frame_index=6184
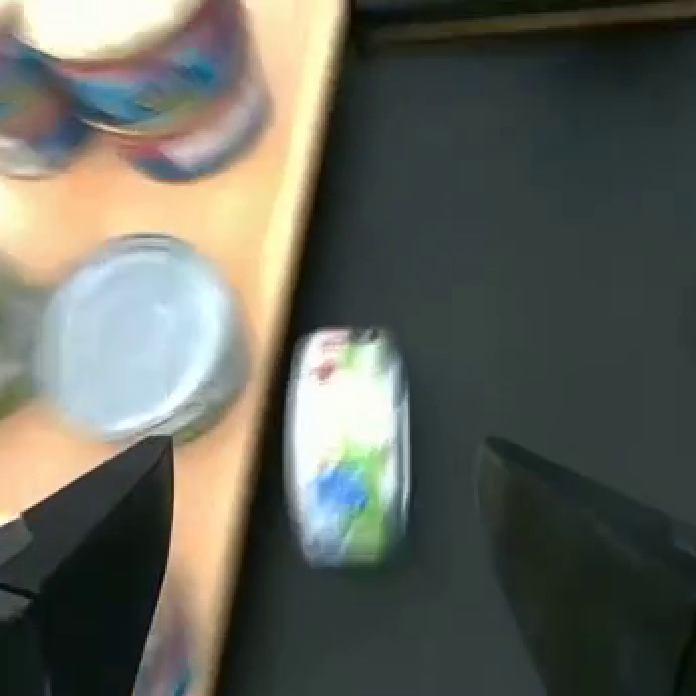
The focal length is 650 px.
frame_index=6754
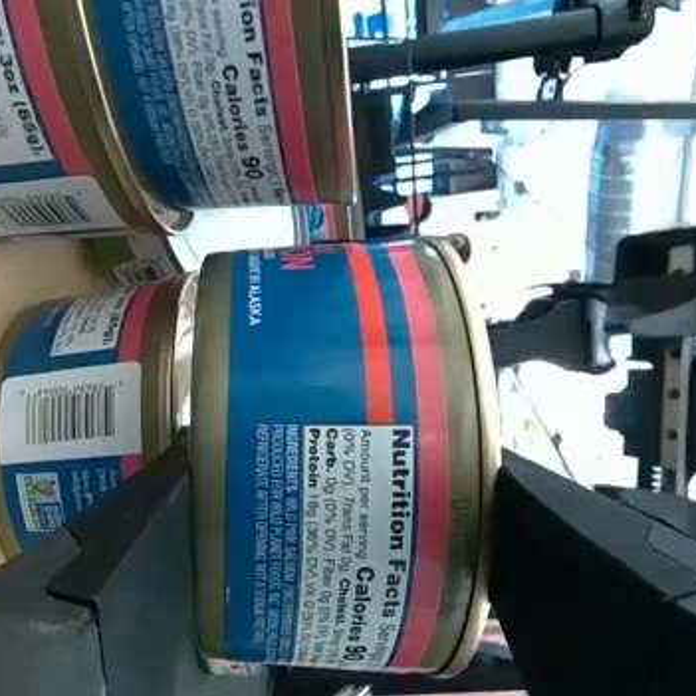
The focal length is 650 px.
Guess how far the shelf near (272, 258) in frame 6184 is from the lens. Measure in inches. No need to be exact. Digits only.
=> 11
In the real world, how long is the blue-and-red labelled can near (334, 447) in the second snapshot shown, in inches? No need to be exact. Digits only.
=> 3
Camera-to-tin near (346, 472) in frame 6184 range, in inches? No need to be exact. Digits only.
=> 8
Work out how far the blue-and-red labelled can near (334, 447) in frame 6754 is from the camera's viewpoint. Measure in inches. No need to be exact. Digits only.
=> 4
